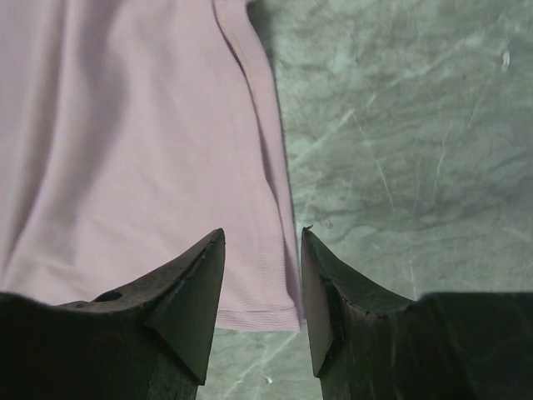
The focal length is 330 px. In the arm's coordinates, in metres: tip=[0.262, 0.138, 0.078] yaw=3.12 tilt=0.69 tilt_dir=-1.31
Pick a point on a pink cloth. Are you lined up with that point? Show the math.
Pink cloth: at (141, 145)
Going straight down, the gripper lands at: (290, 203)
Error right in the picture: about -0.106 m
Error up in the picture: about 0.037 m
Picture right, in the arm's axes = (cos(yaw), sin(yaw)) = (cos(3.12), sin(3.12)) = (-1.000, 0.022)
Picture up, in the arm's axes = (-sin(yaw), cos(yaw)) = (-0.022, -1.000)
Move = error right * picture right + error up * picture up = -0.106 * (-1.000, 0.022) + 0.037 * (-0.022, -1.000) = (0.105, -0.039) m
Goal = tip + move = (0.262, 0.138) + (0.105, -0.039) = (0.367, 0.099) m
Length of the move = sqrt(0.105^2 + (-0.039)^2) = 0.112 m
Lined up (within 0.02 m)? 0.112 >= 0.02, so no
